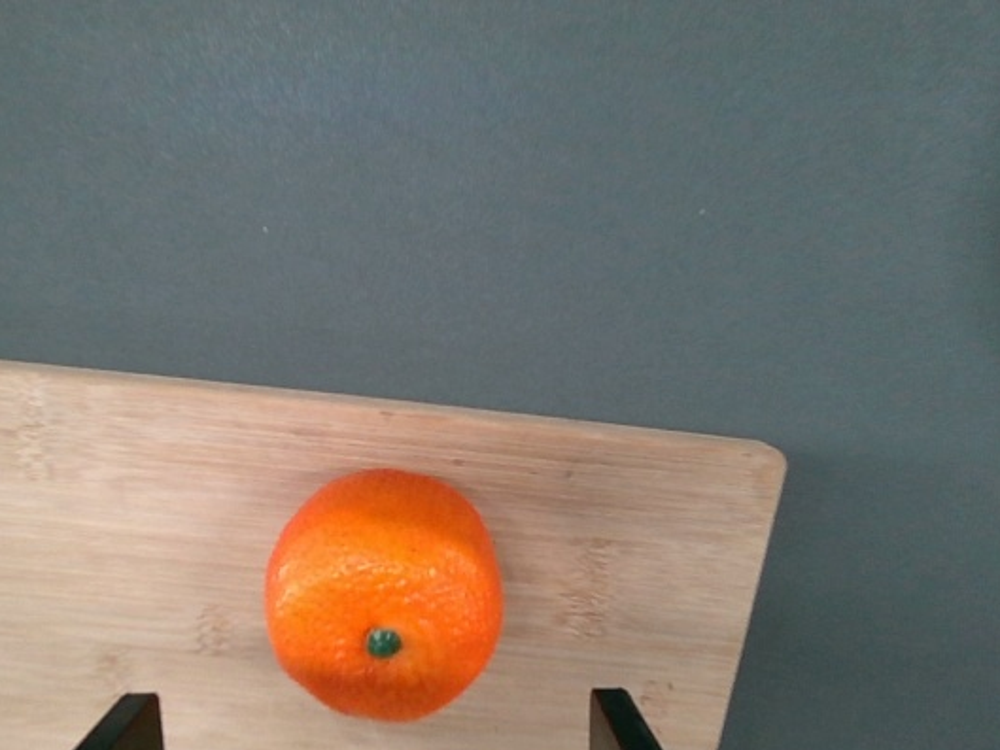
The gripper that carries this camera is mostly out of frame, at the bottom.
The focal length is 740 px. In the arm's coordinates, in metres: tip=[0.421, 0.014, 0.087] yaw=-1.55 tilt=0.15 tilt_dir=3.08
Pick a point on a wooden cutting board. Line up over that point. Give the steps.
Wooden cutting board: at (44, 539)
Going straight down, the gripper lands at: (387, 672)
Error right in the image ≈ -0.116 m
Error up in the image ≈ 0.019 m
Image right, in the arm's axes = (cos(yaw), sin(yaw)) = (cos(-1.55), sin(-1.55)) = (0.021, -1.000)
Image up, in the arm's axes = (-sin(yaw), cos(yaw)) = (1.000, 0.021)
Move = error right × image right + error up × image up = -0.116 × (0.021, -1.000) + 0.019 × (1.000, 0.021) = (0.017, 0.116) m
Target = tip + move = (0.421, 0.014) + (0.017, 0.116) = (0.438, 0.130) m
Distance to move = √(0.017² + 0.116²) = 0.117 m
Lined up to begin with (within 0.02 m)? 0.117 ≥ 0.02, so no
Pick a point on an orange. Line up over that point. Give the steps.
Orange: at (384, 590)
Going straight down, the gripper lands at: (387, 672)
Error right in the image ≈ 0.000 m
Error up in the image ≈ 0.024 m
Image right, in the arm's axes = (cos(yaw), sin(yaw)) = (cos(-1.55), sin(-1.55)) = (0.021, -1.000)
Image up, in the arm's axes = (-sin(yaw), cos(yaw)) = (1.000, 0.021)
Move = error right × image right + error up × image up = 0.000 × (0.021, -1.000) + 0.024 × (1.000, 0.021) = (0.024, 0.001) m
Target = tip + move = (0.421, 0.014) + (0.024, 0.001) = (0.445, 0.015) m
Distance to move = √(0.024² + 0.001²) = 0.024 m
Lined up to begin with (within 0.02 m)? 0.024 ≥ 0.02, so no
